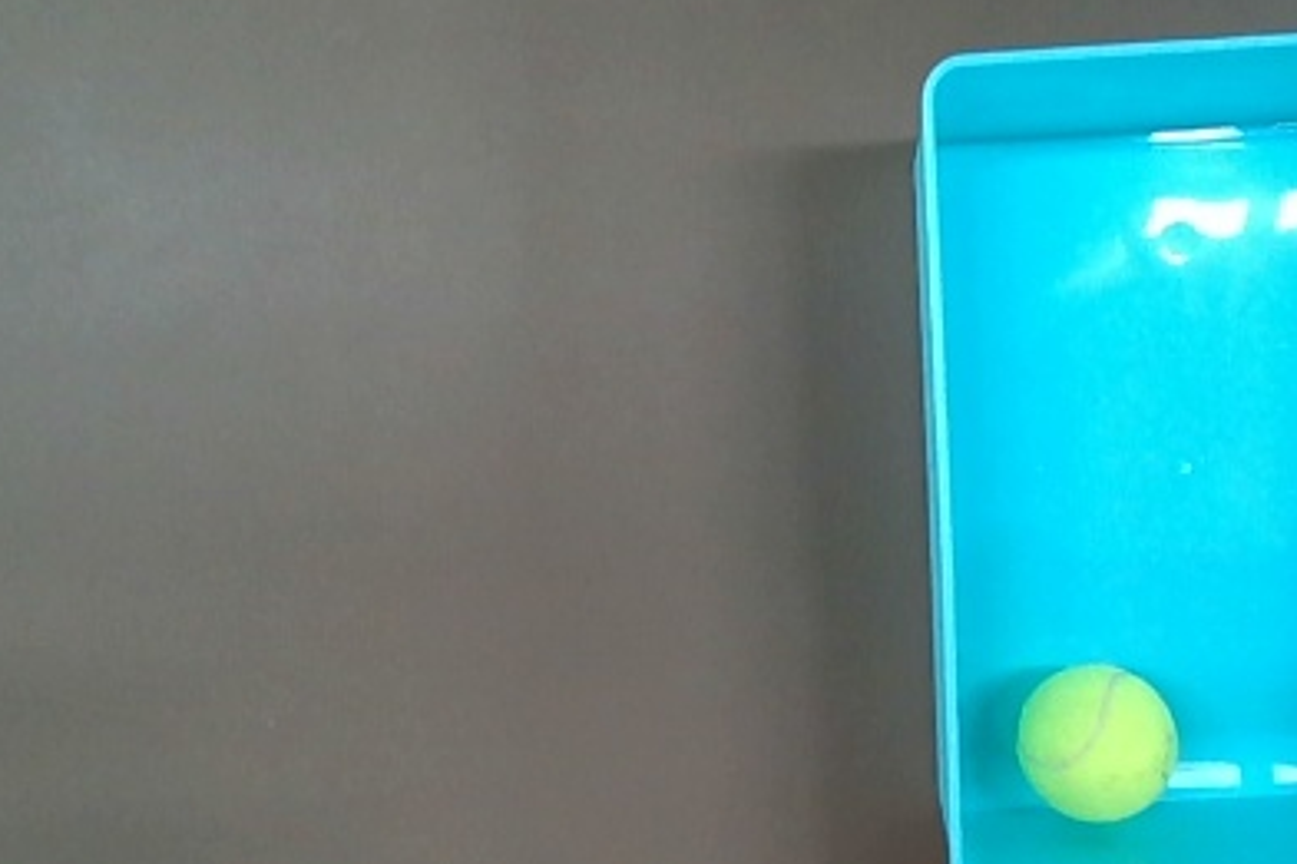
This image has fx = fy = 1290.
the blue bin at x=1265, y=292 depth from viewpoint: 55 centimetres
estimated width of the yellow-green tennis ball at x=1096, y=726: 6 centimetres
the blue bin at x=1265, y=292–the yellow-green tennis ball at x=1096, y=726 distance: 20 centimetres
